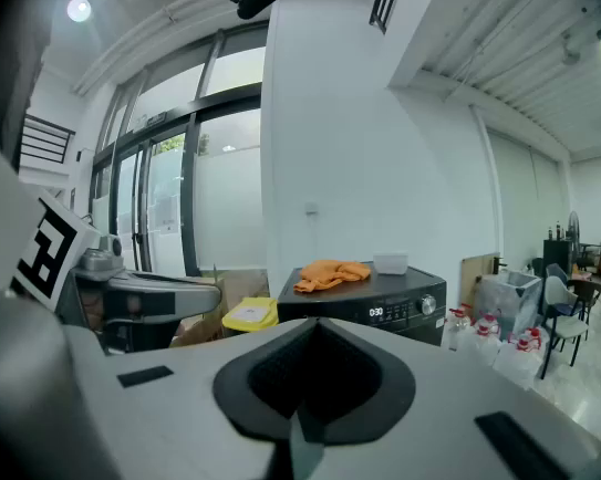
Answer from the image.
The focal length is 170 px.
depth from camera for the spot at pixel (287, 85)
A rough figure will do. About 119 cm from the camera.
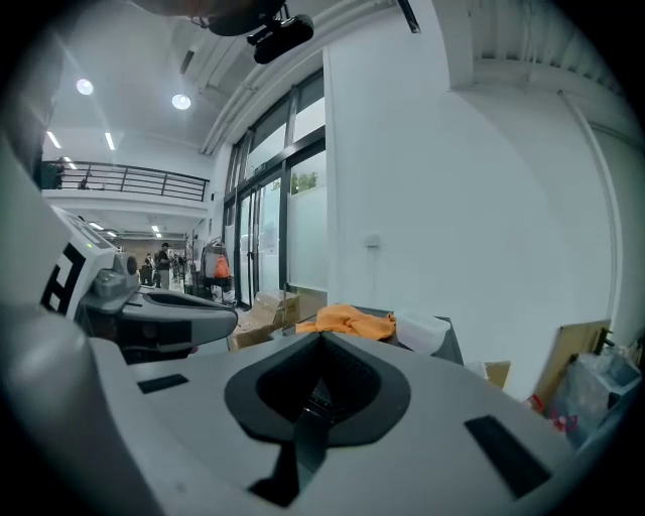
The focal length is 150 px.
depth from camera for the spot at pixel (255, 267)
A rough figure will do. About 258 cm from the camera.
